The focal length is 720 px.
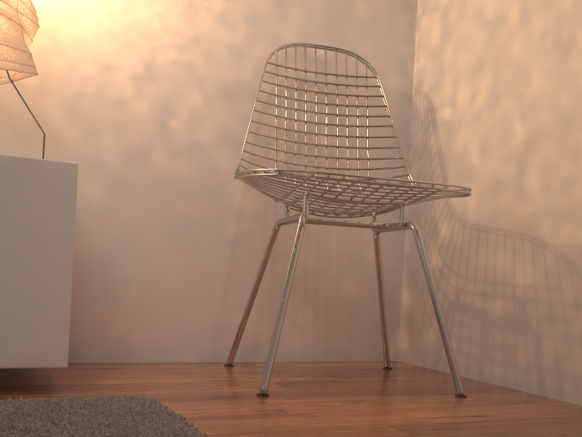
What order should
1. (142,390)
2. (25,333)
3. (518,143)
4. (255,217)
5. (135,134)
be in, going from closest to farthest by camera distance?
(25,333), (142,390), (518,143), (135,134), (255,217)

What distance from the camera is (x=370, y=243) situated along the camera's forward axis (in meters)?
2.17

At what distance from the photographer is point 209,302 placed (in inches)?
77.1

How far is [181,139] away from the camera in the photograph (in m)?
1.95

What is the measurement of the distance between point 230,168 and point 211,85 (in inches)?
9.0

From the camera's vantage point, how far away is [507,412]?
1.38 m

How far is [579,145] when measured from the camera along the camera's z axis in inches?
63.1

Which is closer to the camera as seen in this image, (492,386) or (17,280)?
(17,280)

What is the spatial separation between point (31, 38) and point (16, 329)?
684mm

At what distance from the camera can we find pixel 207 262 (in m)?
1.96

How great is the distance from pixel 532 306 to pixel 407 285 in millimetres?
549

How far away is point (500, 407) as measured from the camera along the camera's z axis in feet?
4.75

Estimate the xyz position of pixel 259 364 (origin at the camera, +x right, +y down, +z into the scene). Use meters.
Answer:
(-0.09, 0.40, 1.96)

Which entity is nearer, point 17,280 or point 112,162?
point 17,280

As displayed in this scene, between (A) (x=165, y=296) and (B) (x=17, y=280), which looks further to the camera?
(A) (x=165, y=296)

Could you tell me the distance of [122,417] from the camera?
3.53 feet

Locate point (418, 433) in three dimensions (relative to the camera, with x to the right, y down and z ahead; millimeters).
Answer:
(211, 355, 1160)

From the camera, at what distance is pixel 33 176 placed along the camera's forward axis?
136 cm

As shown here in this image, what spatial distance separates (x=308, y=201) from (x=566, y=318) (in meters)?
0.64

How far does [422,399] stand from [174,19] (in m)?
1.17

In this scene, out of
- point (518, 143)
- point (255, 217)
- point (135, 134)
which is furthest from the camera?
point (255, 217)

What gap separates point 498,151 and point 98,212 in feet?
3.40

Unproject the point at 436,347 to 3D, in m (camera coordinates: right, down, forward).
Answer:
(0.42, 0.37, 2.02)
